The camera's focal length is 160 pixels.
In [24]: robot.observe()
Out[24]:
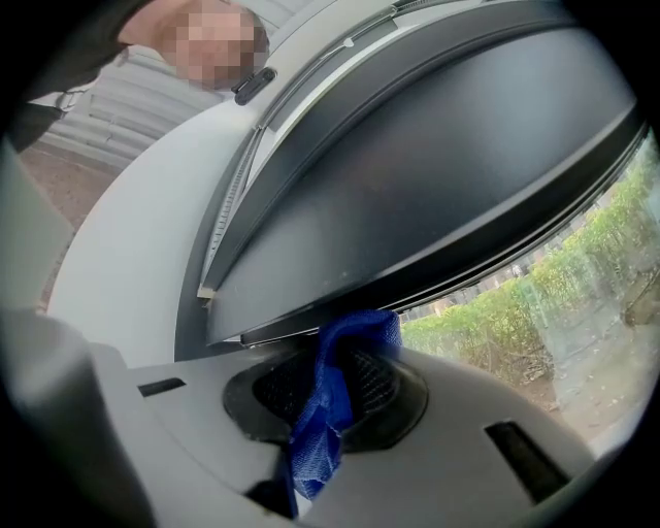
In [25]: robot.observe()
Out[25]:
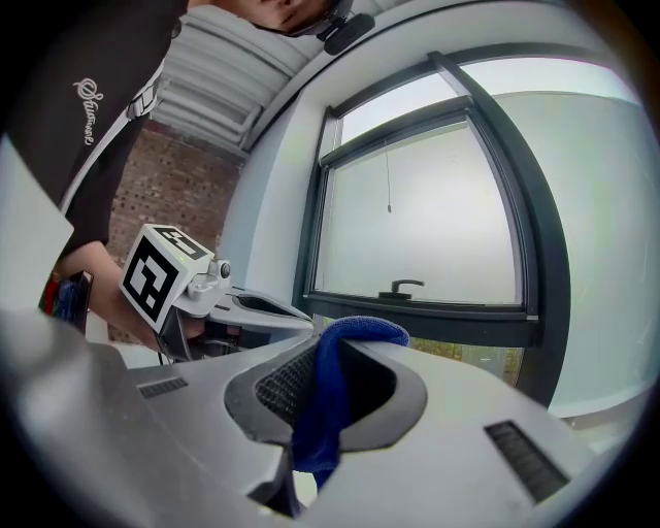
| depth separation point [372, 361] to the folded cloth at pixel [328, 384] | 1 inch |
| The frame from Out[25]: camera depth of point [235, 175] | 56 inches |
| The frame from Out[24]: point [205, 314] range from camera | 8 inches |
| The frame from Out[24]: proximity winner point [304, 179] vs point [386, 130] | point [386, 130] |
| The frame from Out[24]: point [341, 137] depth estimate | 3 inches |
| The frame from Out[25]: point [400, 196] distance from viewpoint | 23 inches |
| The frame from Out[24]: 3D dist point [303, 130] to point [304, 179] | 1 inch |
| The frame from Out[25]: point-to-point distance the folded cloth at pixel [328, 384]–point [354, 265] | 24 inches |
